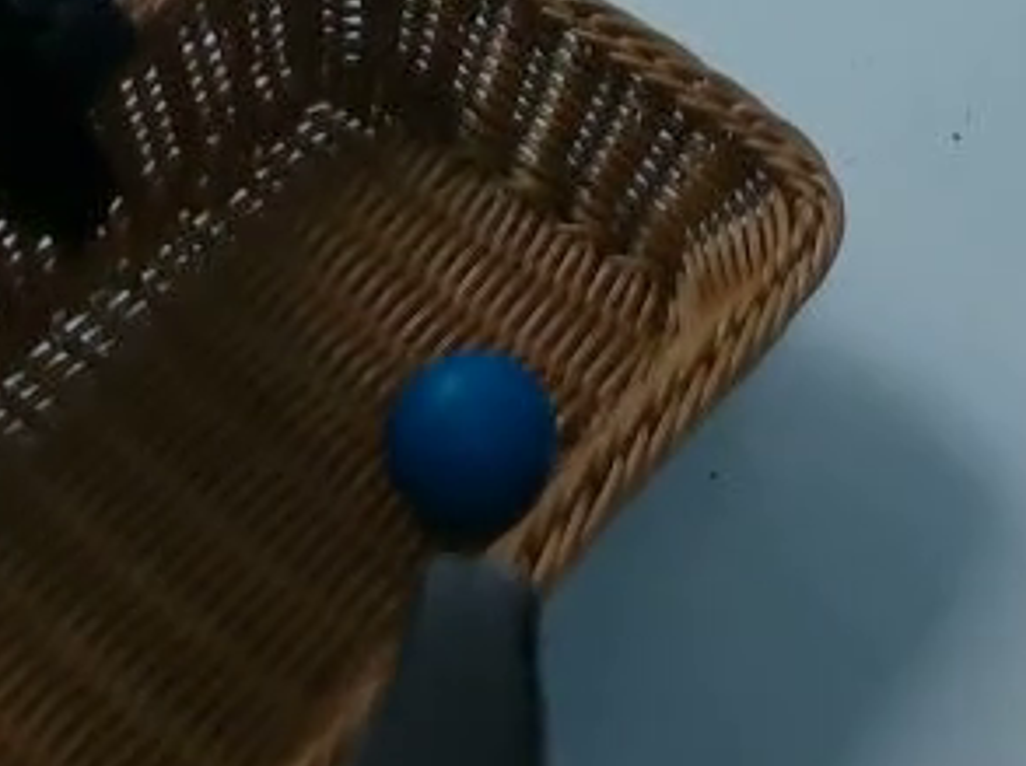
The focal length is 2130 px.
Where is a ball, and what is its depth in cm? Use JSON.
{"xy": [467, 435], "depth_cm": 53.7}
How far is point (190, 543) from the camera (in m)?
0.549
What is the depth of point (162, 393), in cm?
57.9
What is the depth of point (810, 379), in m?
0.596
